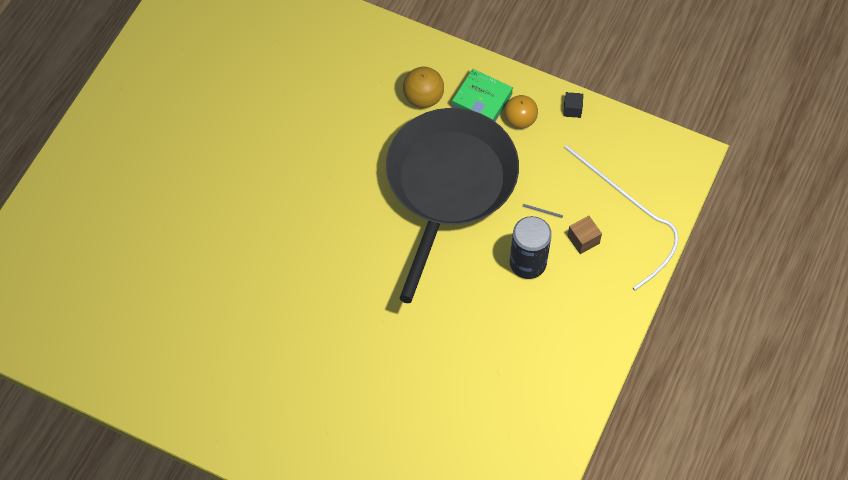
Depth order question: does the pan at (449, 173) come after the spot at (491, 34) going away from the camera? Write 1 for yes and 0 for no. 0
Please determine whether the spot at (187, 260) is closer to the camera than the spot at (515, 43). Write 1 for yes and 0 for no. 1
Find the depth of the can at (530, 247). 2.56m.
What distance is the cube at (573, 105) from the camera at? I'd say 2.78m.
